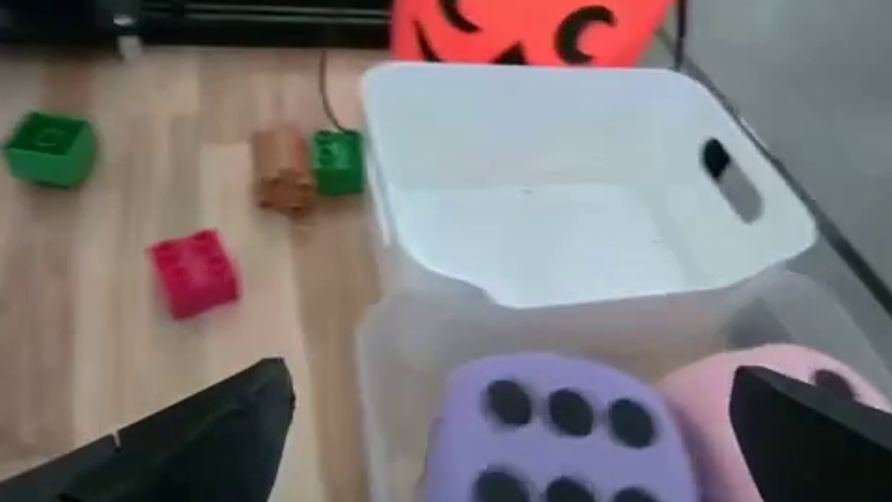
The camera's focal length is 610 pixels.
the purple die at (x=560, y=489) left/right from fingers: 0.02 m to the right
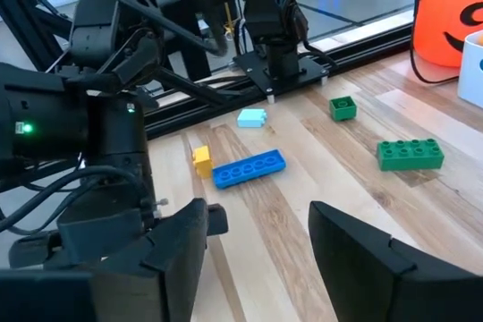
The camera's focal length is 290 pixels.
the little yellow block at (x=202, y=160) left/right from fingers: 0.05 m to the left
